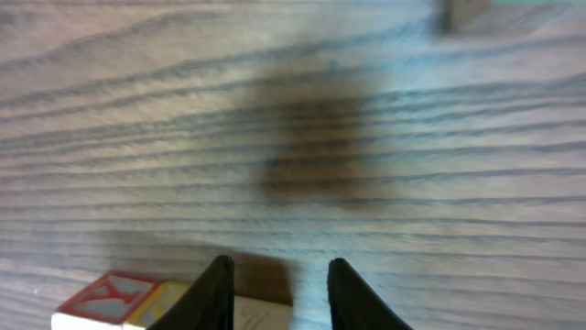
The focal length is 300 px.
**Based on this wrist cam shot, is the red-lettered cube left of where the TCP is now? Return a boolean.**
True

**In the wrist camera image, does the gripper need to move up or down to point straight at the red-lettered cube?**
Looks like down.

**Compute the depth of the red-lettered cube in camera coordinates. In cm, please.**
It's about 11.7cm away.

